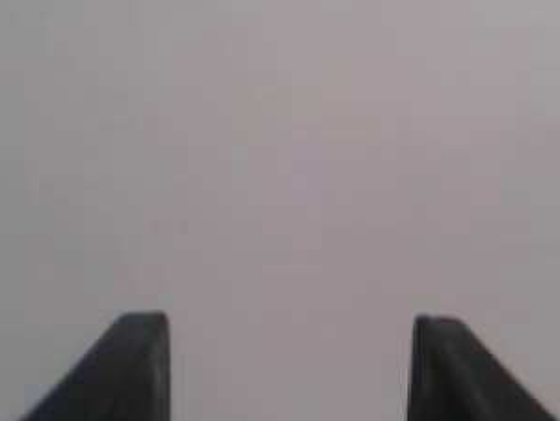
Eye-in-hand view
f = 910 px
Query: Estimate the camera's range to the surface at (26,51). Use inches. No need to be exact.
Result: ~13 in
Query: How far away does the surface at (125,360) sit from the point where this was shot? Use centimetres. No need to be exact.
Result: ~10 cm
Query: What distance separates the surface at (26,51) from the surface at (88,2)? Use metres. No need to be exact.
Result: ~0.03 m
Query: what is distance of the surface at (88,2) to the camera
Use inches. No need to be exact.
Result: ~13 in
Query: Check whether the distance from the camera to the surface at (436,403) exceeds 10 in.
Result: no
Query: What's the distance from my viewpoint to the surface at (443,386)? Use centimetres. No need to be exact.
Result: ~10 cm
